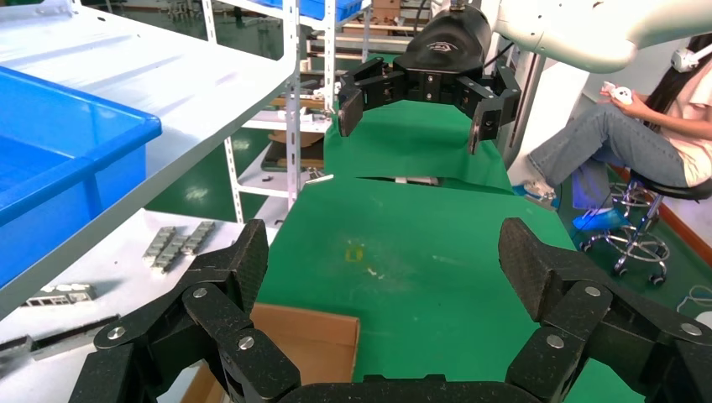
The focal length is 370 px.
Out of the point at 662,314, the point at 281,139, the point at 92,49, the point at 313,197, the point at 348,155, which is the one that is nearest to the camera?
the point at 662,314

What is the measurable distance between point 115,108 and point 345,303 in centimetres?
41.1

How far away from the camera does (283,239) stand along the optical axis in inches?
28.11

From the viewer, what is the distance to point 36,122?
1.161 feet

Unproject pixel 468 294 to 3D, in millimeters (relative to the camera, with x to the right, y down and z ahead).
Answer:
(190, 151, 624)

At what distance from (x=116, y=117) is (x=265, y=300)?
13.89 inches

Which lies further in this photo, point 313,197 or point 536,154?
point 536,154

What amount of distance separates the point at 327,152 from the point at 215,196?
98.9 cm

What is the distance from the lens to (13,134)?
36.7 centimetres

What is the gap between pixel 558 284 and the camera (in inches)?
4.46

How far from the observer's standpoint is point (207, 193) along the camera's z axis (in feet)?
6.879

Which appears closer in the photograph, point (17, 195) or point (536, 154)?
point (17, 195)

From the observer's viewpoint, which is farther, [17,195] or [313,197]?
[313,197]

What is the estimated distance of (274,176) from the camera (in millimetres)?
1748

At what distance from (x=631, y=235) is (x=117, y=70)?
234.7 centimetres

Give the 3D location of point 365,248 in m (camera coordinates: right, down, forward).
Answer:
(0.017, 0.081, 0.708)

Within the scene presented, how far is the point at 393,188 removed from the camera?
898 millimetres

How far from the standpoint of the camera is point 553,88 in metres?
1.606

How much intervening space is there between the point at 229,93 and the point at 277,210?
125.0 centimetres

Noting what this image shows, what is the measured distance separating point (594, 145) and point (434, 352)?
4.910 feet

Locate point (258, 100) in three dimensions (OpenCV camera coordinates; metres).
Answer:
(-0.150, -0.161, 0.554)

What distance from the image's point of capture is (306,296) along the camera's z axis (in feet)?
1.964

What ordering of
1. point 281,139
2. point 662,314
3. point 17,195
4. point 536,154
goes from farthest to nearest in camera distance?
point 281,139 > point 536,154 > point 17,195 > point 662,314
